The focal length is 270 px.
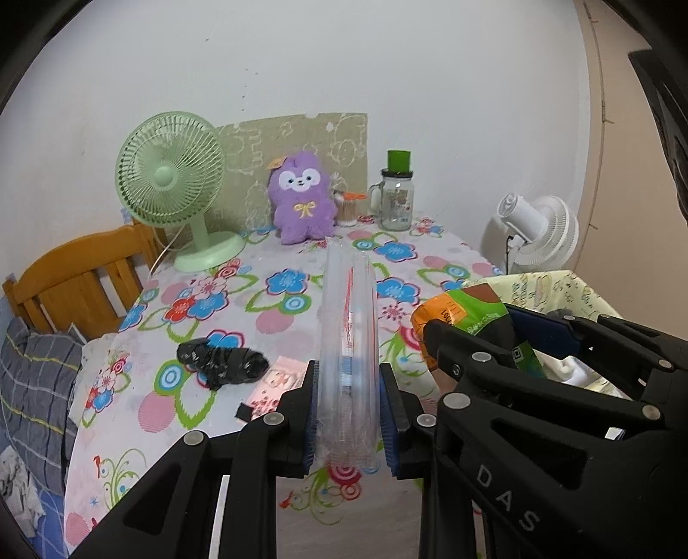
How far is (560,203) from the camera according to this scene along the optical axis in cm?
57.5

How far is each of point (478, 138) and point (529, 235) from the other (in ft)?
1.11

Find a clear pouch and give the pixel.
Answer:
[351,340]

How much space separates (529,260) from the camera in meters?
0.67

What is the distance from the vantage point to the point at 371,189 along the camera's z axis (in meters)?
0.57

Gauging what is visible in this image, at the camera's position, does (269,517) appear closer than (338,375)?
Yes

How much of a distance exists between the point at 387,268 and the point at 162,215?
0.42m

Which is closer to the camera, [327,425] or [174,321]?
[327,425]

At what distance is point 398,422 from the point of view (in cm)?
7.4

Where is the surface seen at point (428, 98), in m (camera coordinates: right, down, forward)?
(0.221, -0.546, 0.535)

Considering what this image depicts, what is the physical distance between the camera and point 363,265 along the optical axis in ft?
0.42

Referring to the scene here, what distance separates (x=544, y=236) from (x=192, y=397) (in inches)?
35.96

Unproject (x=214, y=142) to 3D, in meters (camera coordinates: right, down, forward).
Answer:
(-0.221, -0.263, 0.344)

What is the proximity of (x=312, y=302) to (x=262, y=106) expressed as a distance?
19.24 inches

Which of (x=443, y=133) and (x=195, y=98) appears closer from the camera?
(x=195, y=98)

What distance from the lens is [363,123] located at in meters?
0.56

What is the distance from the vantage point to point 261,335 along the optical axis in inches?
12.84

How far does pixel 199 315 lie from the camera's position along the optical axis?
1.192ft
